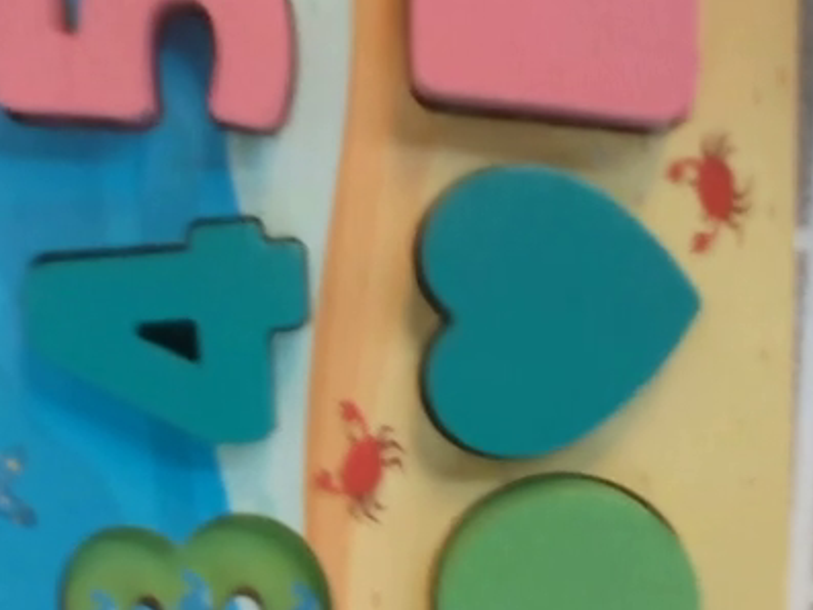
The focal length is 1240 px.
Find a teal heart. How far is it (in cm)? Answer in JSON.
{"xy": [545, 312], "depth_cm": 16.1}
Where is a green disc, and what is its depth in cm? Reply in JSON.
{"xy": [566, 604], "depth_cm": 16.9}
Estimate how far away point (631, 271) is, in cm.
15.8
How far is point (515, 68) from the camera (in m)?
0.155
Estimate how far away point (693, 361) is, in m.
0.166
